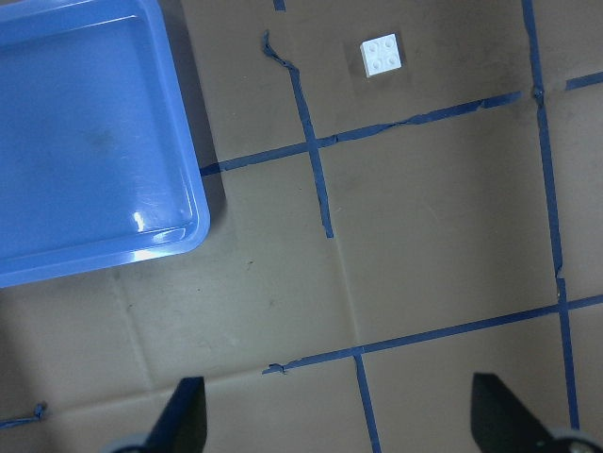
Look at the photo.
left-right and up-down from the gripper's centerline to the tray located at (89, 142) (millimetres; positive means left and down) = (238, -119)
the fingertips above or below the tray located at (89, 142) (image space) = below
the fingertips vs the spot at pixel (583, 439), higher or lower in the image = higher
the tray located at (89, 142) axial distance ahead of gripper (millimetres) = 310
